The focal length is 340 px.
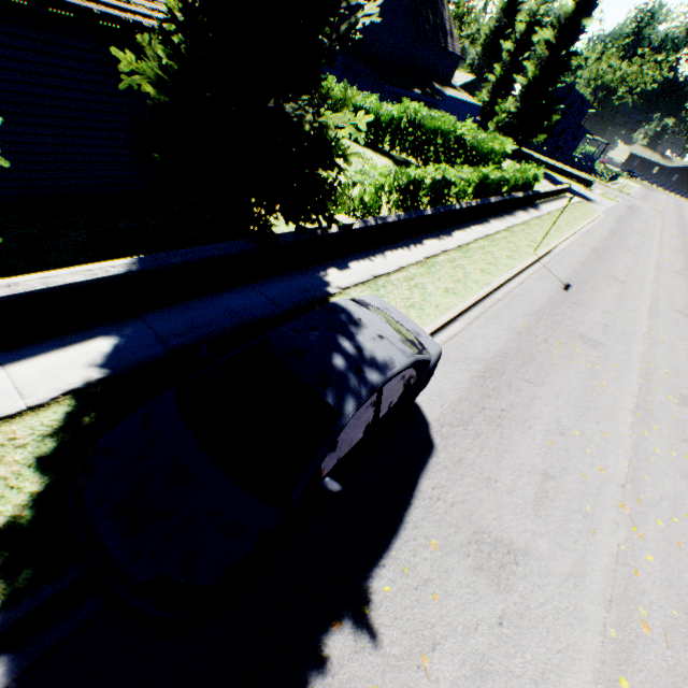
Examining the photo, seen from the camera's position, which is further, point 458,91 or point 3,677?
point 458,91

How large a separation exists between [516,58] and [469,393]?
66448 millimetres

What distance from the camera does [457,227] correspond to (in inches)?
559

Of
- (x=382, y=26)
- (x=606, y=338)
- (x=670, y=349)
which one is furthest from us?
(x=382, y=26)

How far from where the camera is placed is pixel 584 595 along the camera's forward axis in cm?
441

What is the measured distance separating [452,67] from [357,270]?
150ft

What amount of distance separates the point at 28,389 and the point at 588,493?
8.29m

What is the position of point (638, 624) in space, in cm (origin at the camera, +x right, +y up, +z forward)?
(370, -352, 433)

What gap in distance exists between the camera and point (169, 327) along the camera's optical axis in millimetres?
5672

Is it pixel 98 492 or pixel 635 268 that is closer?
pixel 98 492

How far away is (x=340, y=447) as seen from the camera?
142 inches

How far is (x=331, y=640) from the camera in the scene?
11.1 feet

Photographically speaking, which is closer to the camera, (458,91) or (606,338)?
(606,338)

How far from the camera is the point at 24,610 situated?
288 cm

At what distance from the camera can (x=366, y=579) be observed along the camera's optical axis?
385cm

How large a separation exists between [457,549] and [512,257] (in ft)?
38.9

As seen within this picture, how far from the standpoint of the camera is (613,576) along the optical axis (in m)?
4.71

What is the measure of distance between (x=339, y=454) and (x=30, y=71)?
8554 millimetres

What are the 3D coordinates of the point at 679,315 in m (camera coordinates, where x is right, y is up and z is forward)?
(13.82, 1.17, 14.15)

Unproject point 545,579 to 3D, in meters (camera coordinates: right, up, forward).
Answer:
(2.59, -3.03, 4.41)

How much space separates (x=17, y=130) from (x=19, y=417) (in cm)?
594

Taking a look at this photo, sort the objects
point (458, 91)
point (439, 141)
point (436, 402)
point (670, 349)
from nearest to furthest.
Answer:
point (436, 402) < point (670, 349) < point (439, 141) < point (458, 91)

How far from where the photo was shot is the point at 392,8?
29.7 metres
